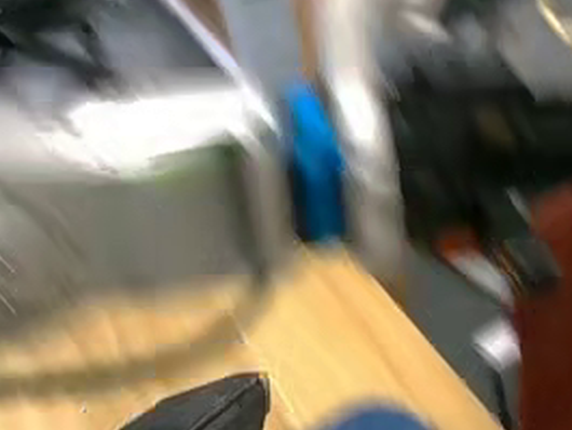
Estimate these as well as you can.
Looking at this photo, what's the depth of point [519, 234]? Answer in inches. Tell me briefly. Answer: 9.8 in.
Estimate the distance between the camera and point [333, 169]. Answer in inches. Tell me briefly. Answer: 9.7 in or so.
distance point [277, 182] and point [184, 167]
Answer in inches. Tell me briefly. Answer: roughly 1.0 in
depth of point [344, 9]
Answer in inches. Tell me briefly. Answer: Looks like 9.7 in.
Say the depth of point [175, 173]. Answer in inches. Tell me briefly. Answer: Approximately 9.6 in.
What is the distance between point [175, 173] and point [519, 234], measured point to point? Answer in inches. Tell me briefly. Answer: Looks like 4.0 in.
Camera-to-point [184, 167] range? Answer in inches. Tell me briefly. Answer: Approximately 9.6 in.
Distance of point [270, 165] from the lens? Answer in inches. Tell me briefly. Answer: Depth: 9.8 in.
